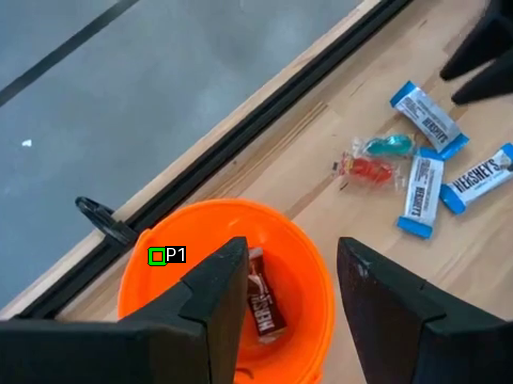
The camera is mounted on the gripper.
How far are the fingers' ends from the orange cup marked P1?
approx. 18.3 cm
